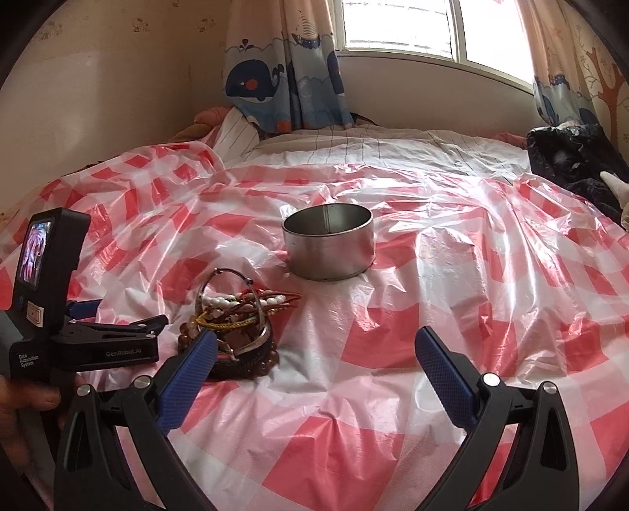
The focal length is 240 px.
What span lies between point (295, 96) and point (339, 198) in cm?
74.4

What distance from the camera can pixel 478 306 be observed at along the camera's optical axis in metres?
0.158

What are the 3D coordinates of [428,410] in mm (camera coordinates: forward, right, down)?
(113, 67, 87)

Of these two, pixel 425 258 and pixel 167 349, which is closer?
pixel 167 349

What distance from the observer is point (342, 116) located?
88.7 cm

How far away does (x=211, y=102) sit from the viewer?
983 mm

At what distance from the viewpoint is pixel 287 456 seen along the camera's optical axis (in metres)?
0.089

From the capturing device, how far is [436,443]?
9.0 centimetres

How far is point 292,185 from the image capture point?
484mm

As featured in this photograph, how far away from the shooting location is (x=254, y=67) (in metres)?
0.762

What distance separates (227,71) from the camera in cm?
73.6

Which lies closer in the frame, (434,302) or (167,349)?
(167,349)

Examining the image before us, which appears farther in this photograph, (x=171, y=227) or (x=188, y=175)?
(x=188, y=175)

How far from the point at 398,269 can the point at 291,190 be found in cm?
26.6

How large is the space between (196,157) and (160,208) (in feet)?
0.740

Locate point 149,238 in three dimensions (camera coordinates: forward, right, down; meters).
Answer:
(0.270, -0.225, -0.034)

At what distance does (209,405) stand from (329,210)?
0.829 feet
